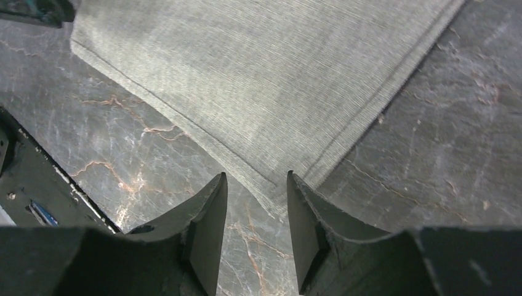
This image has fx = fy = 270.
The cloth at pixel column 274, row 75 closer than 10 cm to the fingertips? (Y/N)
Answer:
Y
